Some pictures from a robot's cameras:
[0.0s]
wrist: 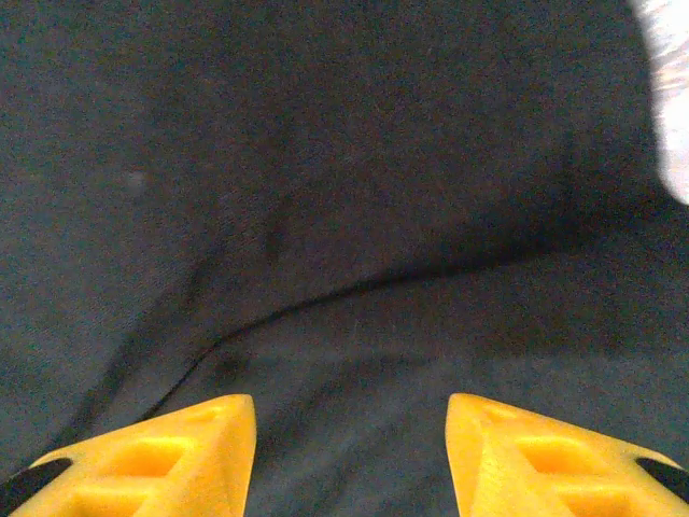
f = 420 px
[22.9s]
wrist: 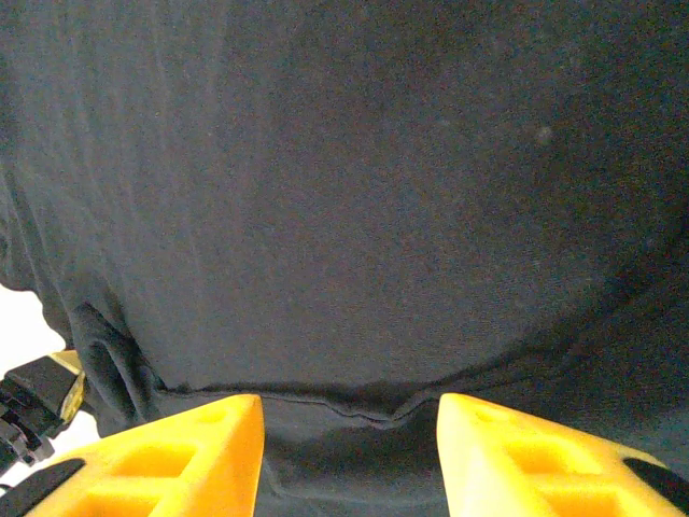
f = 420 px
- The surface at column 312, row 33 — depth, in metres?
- 0.131m
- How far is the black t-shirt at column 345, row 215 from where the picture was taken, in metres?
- 0.155m
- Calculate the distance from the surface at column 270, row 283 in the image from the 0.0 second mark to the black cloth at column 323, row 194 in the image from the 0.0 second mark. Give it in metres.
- 0.028m
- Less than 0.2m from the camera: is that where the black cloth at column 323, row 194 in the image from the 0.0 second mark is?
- Yes
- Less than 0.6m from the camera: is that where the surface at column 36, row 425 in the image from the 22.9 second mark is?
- Yes
